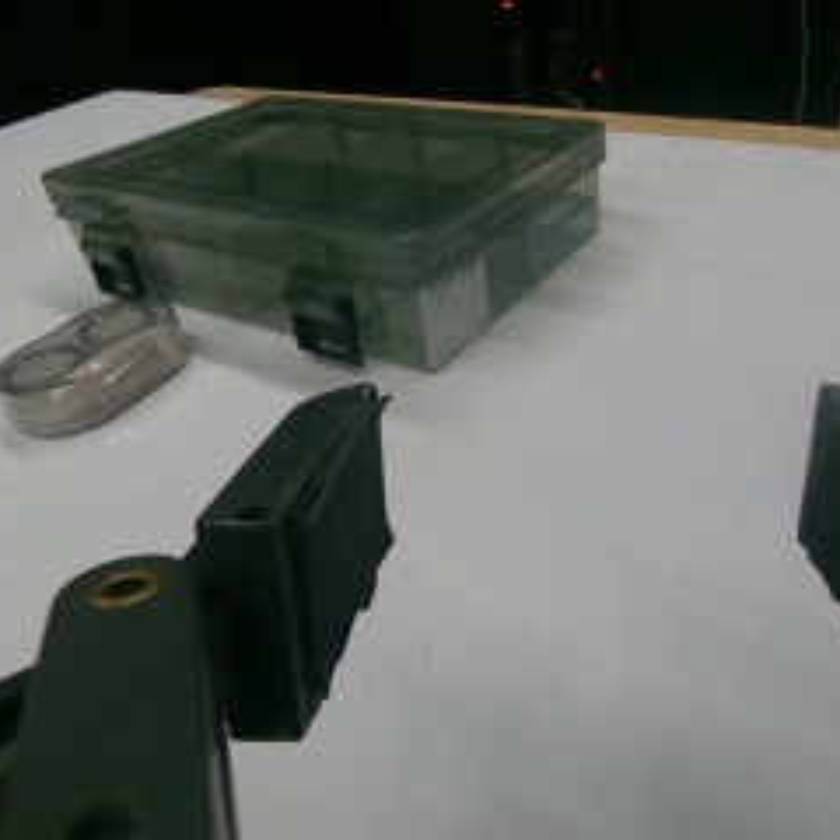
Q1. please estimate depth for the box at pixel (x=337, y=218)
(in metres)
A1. 0.241 metres

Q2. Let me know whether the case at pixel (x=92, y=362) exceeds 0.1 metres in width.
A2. no

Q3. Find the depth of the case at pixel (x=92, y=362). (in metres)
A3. 0.247 metres

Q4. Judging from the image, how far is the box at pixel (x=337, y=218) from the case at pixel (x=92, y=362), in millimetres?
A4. 93 millimetres

